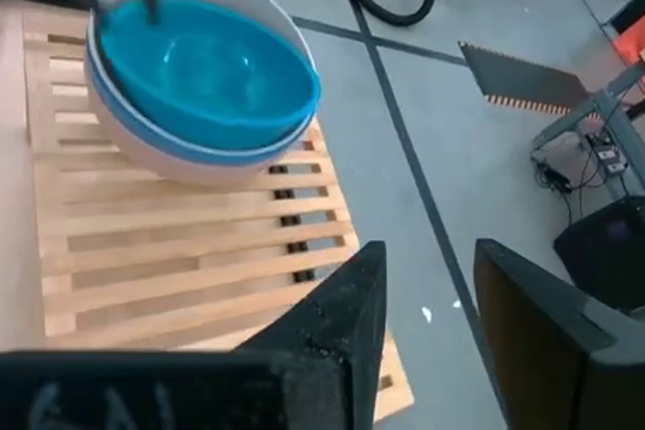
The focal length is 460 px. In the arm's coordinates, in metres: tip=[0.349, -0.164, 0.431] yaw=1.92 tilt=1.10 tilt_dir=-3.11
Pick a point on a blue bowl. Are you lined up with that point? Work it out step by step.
Blue bowl: pixel (218, 79)
Going straight down, the gripper lands at: (179, 424)
Offset right in the picture ≈ -0.047 m, ignoring height (the point only appears right of the landing spot because of the viewpoint)
Offset up in the picture ≈ 0.245 m
Picture right, in the arm's axes = (cos(yaw), sin(yaw)) = (cos(1.92), sin(1.92)) = (-0.342, 0.940)
Picture up, in the arm's axes = (-sin(yaw), cos(yaw)) = (-0.940, -0.342)
Move = offset right · picture right + offset up · picture up = -0.047 · (-0.342, 0.940) + 0.245 · (-0.940, -0.342) = (-0.214, -0.128) m
New position = tip + move = (0.349, -0.164) + (-0.214, -0.128) = (0.135, -0.292) m
Distance to move = √((-0.214)² + (-0.128)²) = 0.249 m
Lined up (within 0.02 m)? 0.249 ≥ 0.02, so no
